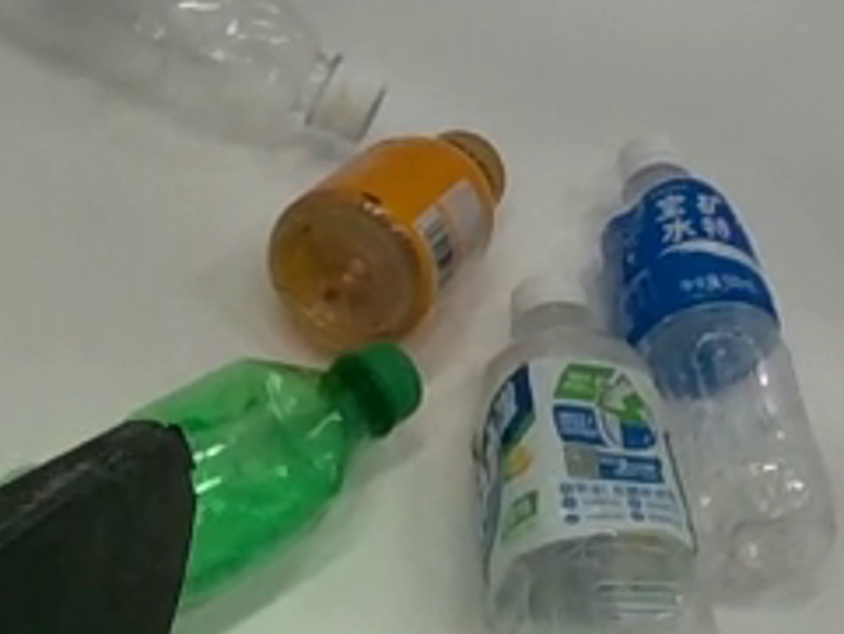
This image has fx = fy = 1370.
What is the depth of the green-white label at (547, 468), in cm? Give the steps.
Physical span ≈ 6.4 cm
Edge pixels: (480, 485), (664, 441)
Span in the image = √((664 − 480)² + (485 − 441)²) = 189 px
Distance = focal length × physical span ÷ span in the image = 1370 × 6.4 ÷ 189 = 46.4 cm
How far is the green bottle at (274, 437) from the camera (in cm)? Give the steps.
Physical span ≈ 5.4 cm
Edge pixels: (237, 367), (318, 518)
Span in the image = √((318 − 237)² + (518 − 367)²) = 171 px
Distance = focal length × physical span ÷ span in the image = 1370 × 5.4 ÷ 171 = 43.3 cm
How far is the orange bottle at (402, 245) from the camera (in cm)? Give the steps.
Physical span ≈ 5.5 cm
Edge pixels: (345, 169), (440, 295)
Span in the image = √((440 − 345)² + (295 − 169)²) = 158 px
Distance = focal length × physical span ÷ span in the image = 1370 × 5.5 ÷ 158 = 47.7 cm
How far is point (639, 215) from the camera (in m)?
0.572
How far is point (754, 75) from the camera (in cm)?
75.9
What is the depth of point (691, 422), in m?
0.506
